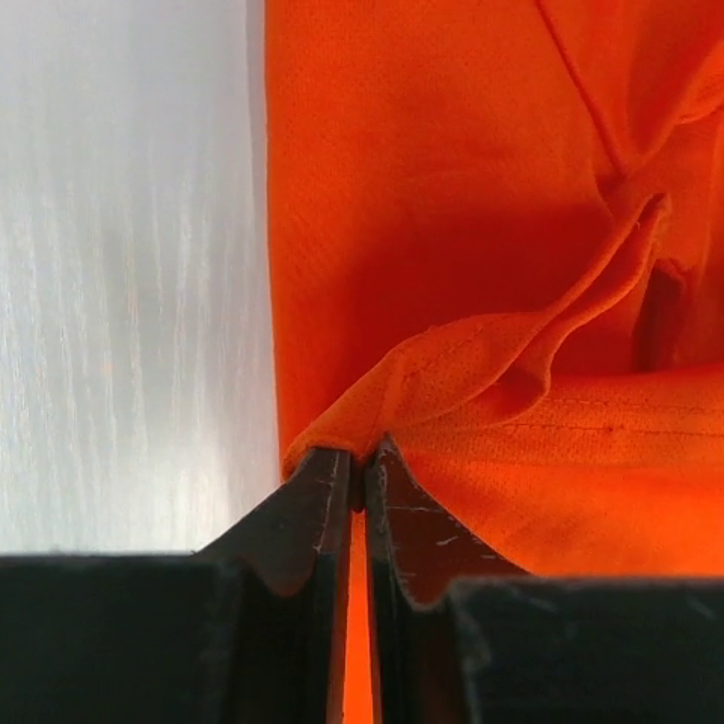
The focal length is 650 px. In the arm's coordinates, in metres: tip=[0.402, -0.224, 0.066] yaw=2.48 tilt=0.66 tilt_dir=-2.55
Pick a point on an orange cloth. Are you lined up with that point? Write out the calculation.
Orange cloth: pixel (613, 192)
Where the gripper would land if it went straight down: (323, 398)
Offset right in the image: about 0.081 m
Offset up in the image: about 0.057 m
Image right, in the arm's axes = (cos(yaw), sin(yaw)) = (cos(2.48), sin(2.48)) = (-0.789, 0.614)
Image up, in the arm's axes = (-sin(yaw), cos(yaw)) = (-0.614, -0.789)
Move = offset right * image right + offset up * image up = 0.081 * (-0.789, 0.614) + 0.057 * (-0.614, -0.789) = (-0.099, 0.005) m
Goal = tip + move = (0.402, -0.224) + (-0.099, 0.005) = (0.303, -0.219) m
Length of the move = sqrt((-0.099)^2 + 0.005^2) = 0.099 m
Lined up (within 0.02 m)? 0.099 >= 0.02, so no
